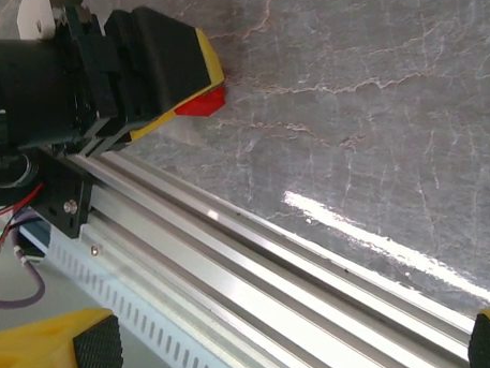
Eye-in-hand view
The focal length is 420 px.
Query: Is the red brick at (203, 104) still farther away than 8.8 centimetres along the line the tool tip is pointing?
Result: Yes.
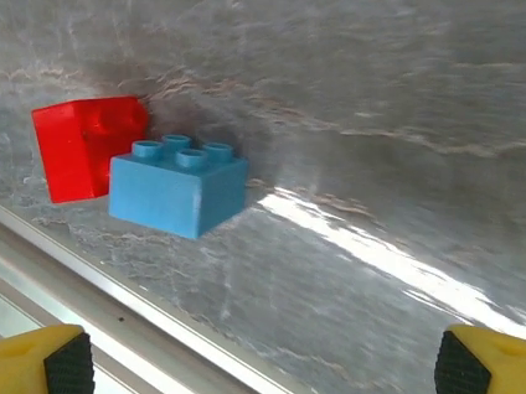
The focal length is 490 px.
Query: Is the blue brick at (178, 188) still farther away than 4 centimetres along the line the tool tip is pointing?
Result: Yes.
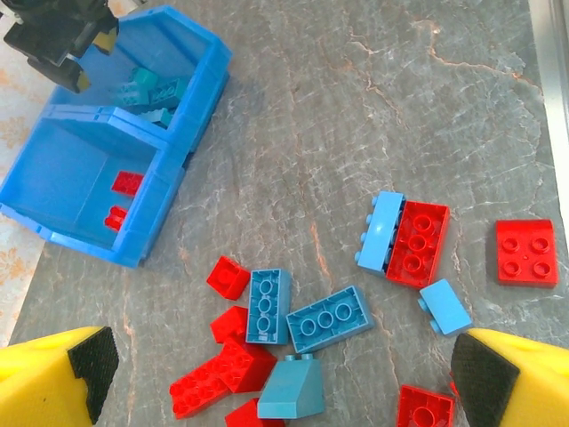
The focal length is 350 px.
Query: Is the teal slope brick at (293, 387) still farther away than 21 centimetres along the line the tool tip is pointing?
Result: No.
